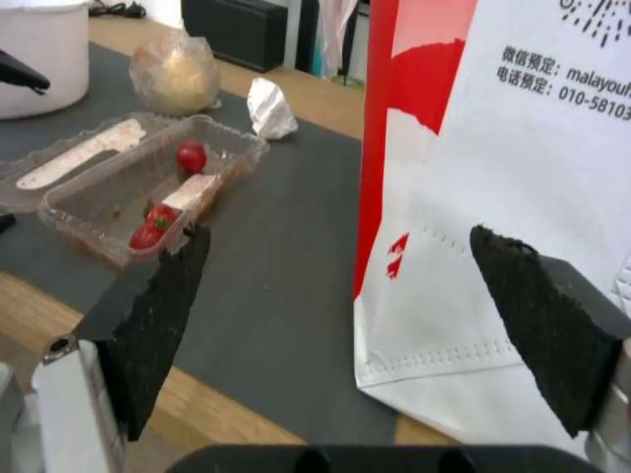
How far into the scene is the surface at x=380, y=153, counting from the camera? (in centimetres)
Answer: It's about 19.2 centimetres away.
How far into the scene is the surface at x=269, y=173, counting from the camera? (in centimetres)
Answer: It's about 38.1 centimetres away.
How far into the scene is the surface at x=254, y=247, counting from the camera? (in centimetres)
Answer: It's about 28.7 centimetres away.
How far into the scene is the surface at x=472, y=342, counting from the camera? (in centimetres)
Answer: It's about 17.2 centimetres away.
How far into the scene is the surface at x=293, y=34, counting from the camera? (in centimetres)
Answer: It's about 94.5 centimetres away.
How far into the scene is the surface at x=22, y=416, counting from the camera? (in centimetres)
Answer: It's about 6.2 centimetres away.
